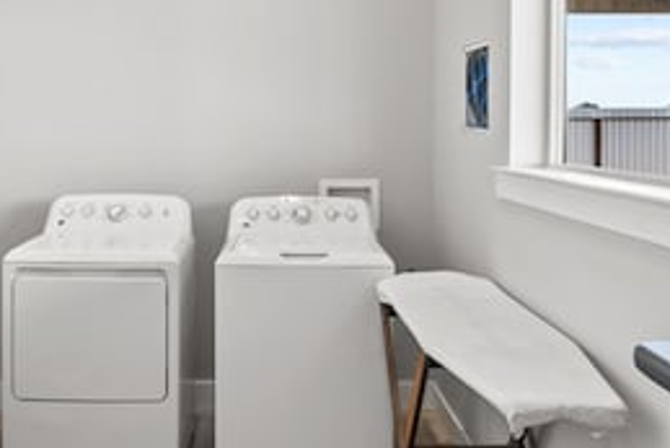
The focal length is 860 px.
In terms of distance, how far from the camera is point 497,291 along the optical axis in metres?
2.61

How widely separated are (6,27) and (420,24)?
5.75 ft

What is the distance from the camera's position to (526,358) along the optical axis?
1961 millimetres

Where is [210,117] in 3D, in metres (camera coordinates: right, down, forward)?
(-0.53, -0.46, 3.65)

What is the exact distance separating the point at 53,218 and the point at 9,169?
0.38 metres

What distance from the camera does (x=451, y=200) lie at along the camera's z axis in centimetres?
339

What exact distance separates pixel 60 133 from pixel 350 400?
170cm

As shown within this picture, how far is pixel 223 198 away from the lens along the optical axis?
3688 mm

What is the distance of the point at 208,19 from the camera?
3607 mm

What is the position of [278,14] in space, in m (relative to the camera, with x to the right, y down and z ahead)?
(-0.24, -0.90, 3.62)

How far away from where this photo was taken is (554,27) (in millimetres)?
2504

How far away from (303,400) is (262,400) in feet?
0.45

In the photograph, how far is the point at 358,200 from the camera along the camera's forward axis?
3.43 metres

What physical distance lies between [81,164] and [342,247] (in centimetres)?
119

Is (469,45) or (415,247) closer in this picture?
(469,45)

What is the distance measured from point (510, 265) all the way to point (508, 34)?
2.28 feet

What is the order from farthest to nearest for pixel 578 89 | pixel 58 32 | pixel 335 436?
pixel 58 32, pixel 335 436, pixel 578 89

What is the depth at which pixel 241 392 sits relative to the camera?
294 centimetres

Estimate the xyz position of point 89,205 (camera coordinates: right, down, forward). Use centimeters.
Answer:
(-98, -8, 345)

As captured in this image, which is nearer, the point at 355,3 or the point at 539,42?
the point at 539,42

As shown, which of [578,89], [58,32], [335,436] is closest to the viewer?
[578,89]

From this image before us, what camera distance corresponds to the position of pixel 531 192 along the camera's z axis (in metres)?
2.31

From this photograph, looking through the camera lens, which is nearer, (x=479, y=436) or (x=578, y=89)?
(x=578, y=89)
